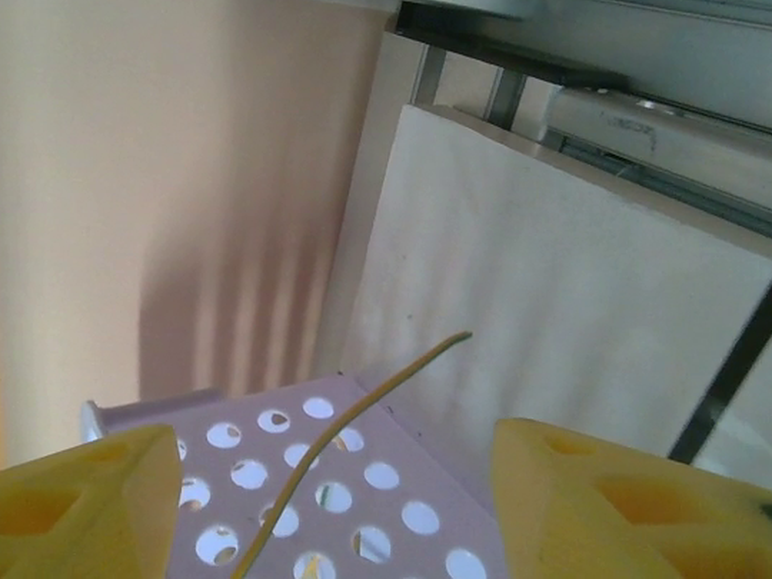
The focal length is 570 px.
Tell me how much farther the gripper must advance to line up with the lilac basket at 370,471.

The lilac basket at 370,471: 36 millimeters.

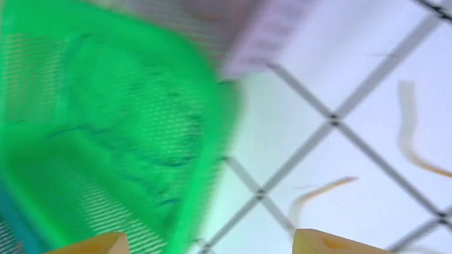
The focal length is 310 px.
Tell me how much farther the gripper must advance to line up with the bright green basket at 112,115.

The bright green basket at 112,115: 321 millimeters.

